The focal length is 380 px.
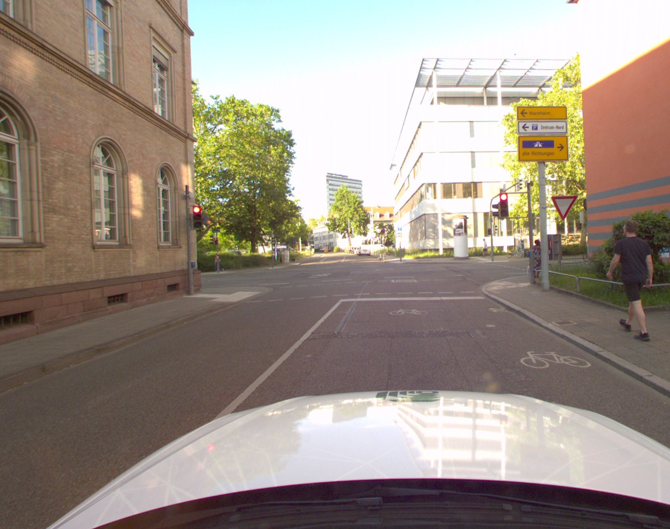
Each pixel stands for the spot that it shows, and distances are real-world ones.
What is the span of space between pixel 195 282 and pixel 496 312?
11585 mm

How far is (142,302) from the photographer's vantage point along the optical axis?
1239 cm

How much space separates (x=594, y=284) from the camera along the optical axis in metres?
9.09

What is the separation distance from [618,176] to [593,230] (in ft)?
8.90

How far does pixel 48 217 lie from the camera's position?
9.31 meters

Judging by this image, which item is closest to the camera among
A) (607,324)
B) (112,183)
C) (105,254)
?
(607,324)

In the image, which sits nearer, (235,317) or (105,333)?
(105,333)

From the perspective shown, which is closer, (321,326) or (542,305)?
(321,326)

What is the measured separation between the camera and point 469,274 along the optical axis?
18260 mm

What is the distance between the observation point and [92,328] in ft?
30.4

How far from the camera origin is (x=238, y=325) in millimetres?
9129

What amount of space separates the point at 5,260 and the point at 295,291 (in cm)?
843

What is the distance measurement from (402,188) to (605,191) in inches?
2360

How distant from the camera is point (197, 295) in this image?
15.1 m

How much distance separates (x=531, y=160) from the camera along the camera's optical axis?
10.2 m

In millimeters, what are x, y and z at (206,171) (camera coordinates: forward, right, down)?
(31648, -9541, -7154)

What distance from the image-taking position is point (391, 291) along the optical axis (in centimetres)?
1299

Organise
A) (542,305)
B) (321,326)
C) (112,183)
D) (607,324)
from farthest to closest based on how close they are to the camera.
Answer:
(112,183), (542,305), (321,326), (607,324)

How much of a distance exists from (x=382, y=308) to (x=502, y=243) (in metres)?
40.6

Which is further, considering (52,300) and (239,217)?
(239,217)

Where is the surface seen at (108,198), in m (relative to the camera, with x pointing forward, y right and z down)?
(11.91, -6.10, -1.86)

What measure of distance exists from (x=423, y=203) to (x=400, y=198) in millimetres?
33162

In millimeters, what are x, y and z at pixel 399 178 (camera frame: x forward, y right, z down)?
(77422, 13700, -17433)
